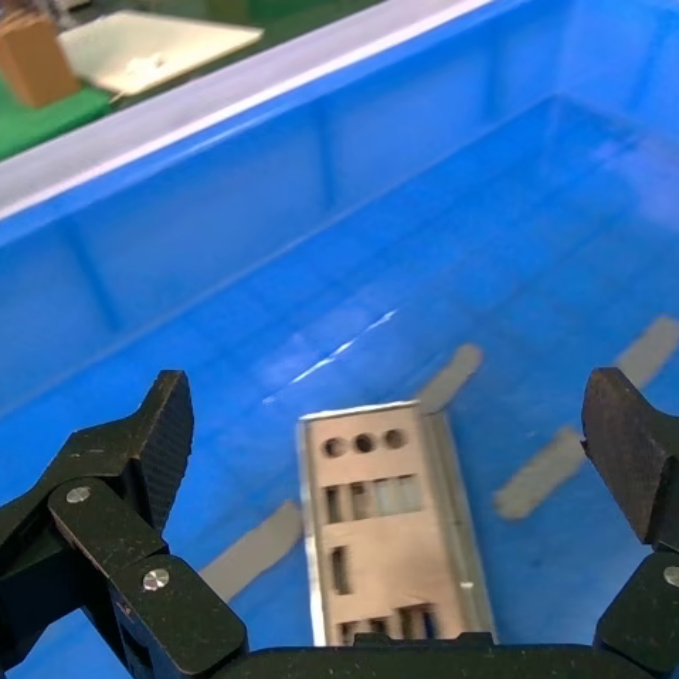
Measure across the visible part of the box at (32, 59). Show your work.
Real size ≈ 14.8 cm
Edge pixels: (1, 77), (60, 44)
Apparent size = √((60 - 1)² + (77 - 44)²) = 68 px
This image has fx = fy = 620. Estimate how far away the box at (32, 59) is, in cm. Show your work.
Depth = focal length · real size / apparent size = 620 · 14.8 / 68 = 134.9 cm
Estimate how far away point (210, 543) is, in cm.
19.8
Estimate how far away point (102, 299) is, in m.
0.23
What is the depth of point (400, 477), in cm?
20.2
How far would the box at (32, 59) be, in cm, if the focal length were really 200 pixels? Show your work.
Depth = focal length · real size / apparent size = 200 · 14.8 / 68 = 43.5 cm
